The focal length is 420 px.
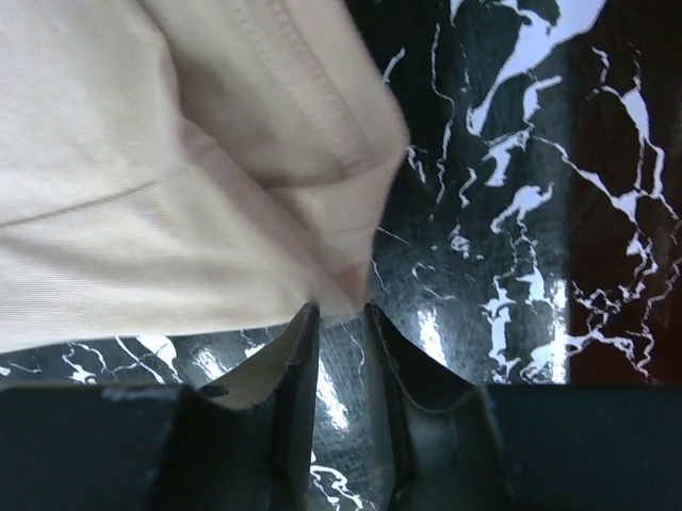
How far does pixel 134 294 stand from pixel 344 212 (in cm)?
8.5

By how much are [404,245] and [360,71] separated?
0.201 feet

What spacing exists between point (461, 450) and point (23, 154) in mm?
151

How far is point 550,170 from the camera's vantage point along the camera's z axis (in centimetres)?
13.4

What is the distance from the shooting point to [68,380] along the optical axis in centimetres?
19.5

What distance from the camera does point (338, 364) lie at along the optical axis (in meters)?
0.187

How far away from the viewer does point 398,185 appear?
0.138m

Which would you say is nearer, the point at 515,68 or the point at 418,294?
the point at 515,68

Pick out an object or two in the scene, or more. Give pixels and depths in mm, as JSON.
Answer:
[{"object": "tan cloth", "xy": [140, 192], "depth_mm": 135}]

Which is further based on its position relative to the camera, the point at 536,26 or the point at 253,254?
the point at 253,254

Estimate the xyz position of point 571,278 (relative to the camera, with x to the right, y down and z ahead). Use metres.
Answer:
(0.086, 0.007, 0.158)

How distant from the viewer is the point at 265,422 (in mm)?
64

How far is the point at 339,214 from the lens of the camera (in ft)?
0.456

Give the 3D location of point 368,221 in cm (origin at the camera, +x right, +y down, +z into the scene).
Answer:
(0.8, -1.3, 14.1)

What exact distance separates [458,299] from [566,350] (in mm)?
59

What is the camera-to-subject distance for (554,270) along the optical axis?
0.156 m

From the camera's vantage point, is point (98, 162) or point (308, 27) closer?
point (308, 27)

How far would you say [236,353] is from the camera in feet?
0.602
